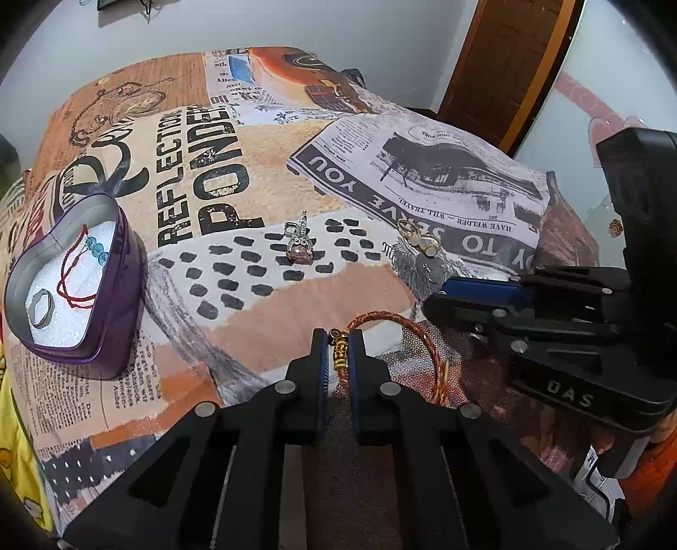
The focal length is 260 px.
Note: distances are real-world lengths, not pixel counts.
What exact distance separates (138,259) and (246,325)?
0.242ft

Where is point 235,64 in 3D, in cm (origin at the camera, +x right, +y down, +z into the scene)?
(-24.8, -49.8, 43.3)

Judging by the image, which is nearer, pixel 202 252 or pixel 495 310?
pixel 495 310

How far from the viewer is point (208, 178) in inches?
6.32

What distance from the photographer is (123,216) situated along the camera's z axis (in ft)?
0.33

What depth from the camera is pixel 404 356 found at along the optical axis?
125 mm

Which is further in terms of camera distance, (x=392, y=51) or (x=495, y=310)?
(x=392, y=51)

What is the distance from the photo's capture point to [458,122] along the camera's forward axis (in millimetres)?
1632

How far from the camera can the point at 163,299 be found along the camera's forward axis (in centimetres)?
11.1

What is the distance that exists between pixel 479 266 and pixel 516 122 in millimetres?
1106

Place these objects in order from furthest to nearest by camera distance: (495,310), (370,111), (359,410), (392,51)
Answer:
1. (392,51)
2. (370,111)
3. (495,310)
4. (359,410)

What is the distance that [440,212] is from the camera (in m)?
0.20

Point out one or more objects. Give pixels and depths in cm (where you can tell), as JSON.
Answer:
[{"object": "purple heart-shaped tin", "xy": [72, 288]}, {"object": "silver ring", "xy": [41, 303]}, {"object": "bedspread", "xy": [237, 178], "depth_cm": 16.7}, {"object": "red-and-gold cord bracelet", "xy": [406, 326]}, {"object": "wooden door", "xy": [508, 64]}]

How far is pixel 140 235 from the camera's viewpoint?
12.8cm

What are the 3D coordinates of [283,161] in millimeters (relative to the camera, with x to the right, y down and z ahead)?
(-43, -86, 185)

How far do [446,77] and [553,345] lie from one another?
89.70 inches

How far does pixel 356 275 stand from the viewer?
153 millimetres
